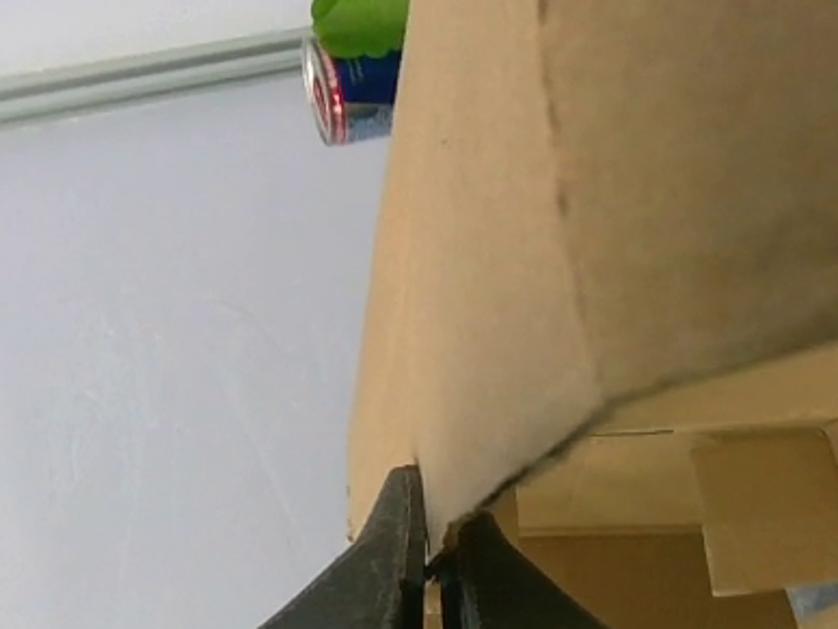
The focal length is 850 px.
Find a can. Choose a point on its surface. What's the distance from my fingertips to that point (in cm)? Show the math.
Where the fingertips would meet: at (432, 494), depth ≈ 14.9 cm
Can: at (350, 91), depth ≈ 38.7 cm
Ahead = object depth - fingertip depth = 38.7 - 14.9 = 23.8 cm
Right of the fingertips ≈ -4.1 cm
Down from the fingertips ≈ -15.5 cm
Straight-line distance = sqrt(ahead^2 + right^2 + down^2) = sqrt(23.8^2 + (-4.1)^2 + (-15.5)^2) = 28.7 cm
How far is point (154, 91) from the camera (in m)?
0.736
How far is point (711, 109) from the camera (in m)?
0.079
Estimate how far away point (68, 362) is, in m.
0.690
